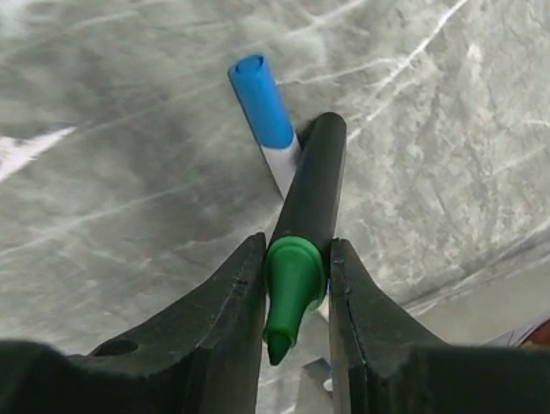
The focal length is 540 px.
In the depth comparison of the black pen located at x=315, y=172 and the surface at x=522, y=316, the closer one is the black pen located at x=315, y=172.
The depth of the surface at x=288, y=329 minus the depth of the surface at x=67, y=406 comes out to 50 millimetres.
Measured from the camera, the blue cap located at x=261, y=97 is 165 millimetres away.
